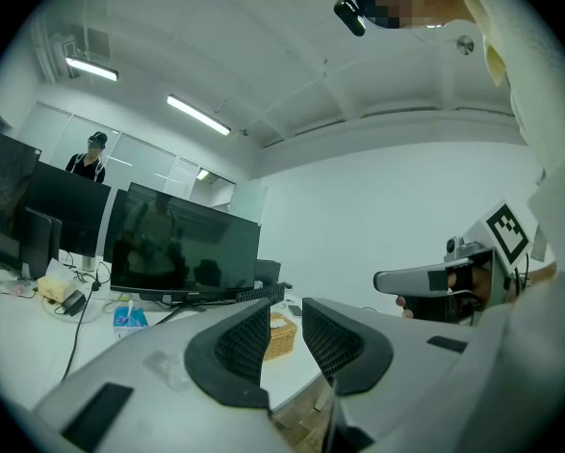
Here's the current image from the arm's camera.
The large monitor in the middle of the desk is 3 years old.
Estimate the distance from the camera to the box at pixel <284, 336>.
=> 402 millimetres
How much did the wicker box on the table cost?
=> Can't tell from the photo.
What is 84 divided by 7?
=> 84 divided by 7 is 12.
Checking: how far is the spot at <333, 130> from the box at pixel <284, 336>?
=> 2965 millimetres
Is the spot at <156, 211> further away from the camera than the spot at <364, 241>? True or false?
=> false
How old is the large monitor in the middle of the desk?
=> 3 years old.
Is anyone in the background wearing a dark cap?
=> Yes, a person in the background on the left is wearing a dark cap.
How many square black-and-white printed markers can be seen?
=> One.
